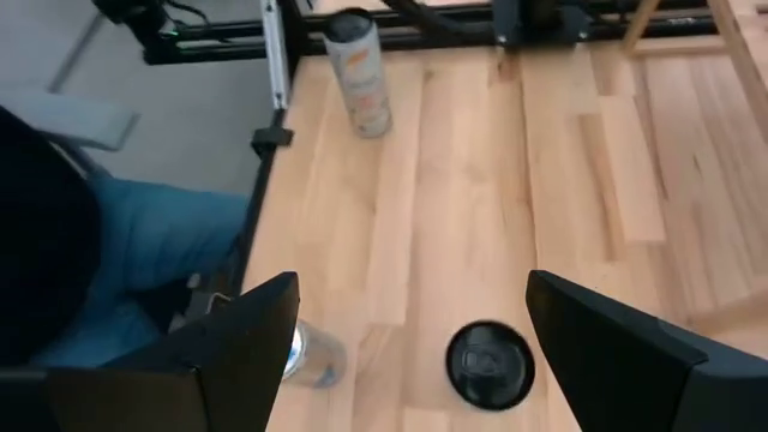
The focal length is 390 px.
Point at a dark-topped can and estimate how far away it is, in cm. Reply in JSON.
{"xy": [491, 363], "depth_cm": 23.8}
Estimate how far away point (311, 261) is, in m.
0.461
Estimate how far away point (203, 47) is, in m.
0.638
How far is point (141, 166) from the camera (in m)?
1.598
